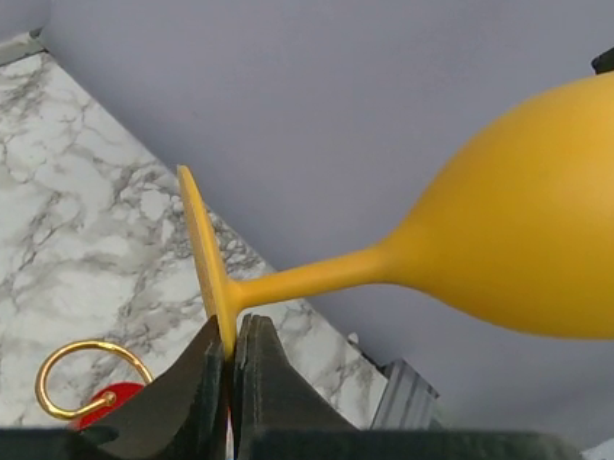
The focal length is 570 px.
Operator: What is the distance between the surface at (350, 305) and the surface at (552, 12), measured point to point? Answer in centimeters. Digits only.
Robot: 47.6
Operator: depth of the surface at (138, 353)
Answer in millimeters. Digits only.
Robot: 633
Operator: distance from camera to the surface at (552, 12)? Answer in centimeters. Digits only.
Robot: 60.4
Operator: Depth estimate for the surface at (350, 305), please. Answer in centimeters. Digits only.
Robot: 88.5
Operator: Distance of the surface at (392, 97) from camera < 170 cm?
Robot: yes
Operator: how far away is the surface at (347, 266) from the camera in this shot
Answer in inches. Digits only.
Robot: 6.3
